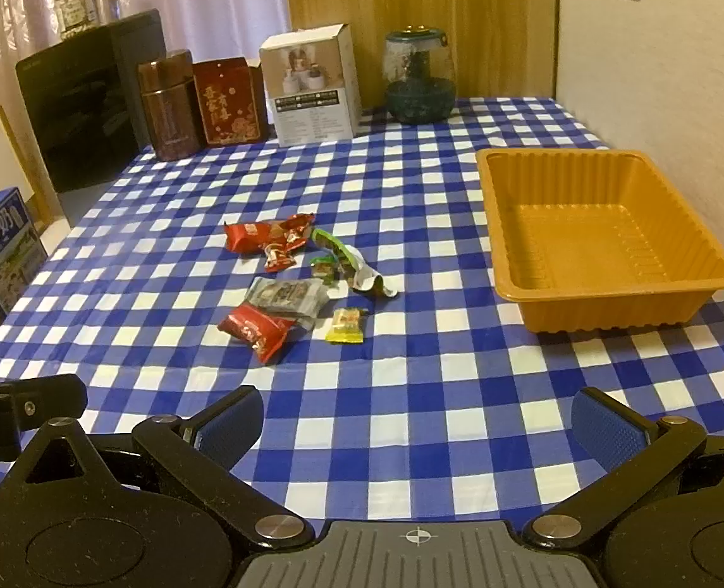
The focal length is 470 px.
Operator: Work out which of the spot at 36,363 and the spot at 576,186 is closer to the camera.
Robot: The spot at 36,363.
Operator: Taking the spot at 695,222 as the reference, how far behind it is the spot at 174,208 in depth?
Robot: 0.294 meters.
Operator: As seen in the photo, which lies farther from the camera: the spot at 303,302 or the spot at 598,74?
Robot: The spot at 598,74.
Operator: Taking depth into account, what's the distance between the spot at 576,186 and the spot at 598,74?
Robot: 0.286 meters.
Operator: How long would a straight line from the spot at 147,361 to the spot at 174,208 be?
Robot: 0.310 meters.
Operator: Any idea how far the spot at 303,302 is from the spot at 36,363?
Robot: 0.310 meters.
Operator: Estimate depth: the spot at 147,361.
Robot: 0.412 meters.
